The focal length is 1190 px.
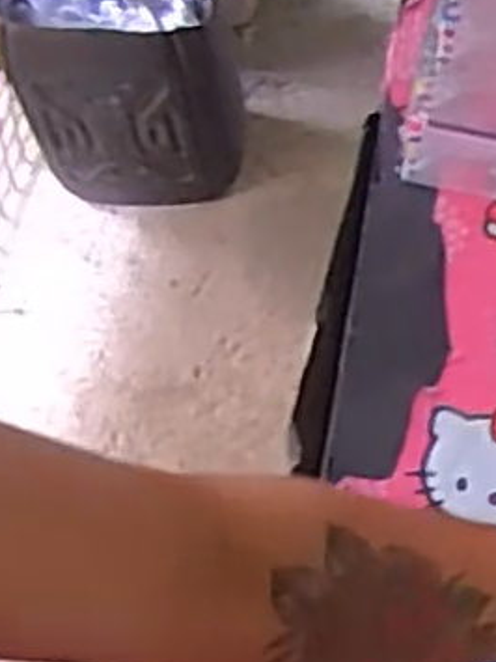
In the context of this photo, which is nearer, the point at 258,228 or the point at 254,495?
the point at 254,495

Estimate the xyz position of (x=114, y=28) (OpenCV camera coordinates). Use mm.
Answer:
(-180, -410, 1624)

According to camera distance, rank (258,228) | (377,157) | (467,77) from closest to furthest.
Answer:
(467,77)
(377,157)
(258,228)

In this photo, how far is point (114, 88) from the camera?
64.68 inches

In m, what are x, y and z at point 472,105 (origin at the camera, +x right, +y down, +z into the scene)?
(0.132, -0.133, 0.690)

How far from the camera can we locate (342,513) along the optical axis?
0.453 metres

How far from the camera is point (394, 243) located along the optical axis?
737 millimetres

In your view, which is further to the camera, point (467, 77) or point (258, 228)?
point (258, 228)

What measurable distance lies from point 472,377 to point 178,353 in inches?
44.66

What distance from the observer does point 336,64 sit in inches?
79.69

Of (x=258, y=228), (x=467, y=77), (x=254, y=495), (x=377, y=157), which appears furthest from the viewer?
(x=258, y=228)

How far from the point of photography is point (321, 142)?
6.470ft

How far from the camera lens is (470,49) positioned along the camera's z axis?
64.8cm

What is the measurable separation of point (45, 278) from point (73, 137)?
231mm

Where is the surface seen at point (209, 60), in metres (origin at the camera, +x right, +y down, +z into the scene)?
(-0.052, -0.367, 1.616)

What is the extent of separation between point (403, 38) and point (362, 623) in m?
0.514

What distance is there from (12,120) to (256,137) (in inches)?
15.43

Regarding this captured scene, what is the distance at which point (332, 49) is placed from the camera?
2041mm

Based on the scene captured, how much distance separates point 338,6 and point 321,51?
133mm

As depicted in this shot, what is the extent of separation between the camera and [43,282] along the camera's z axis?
1849mm

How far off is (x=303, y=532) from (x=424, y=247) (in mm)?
329

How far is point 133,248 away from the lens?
188.4cm
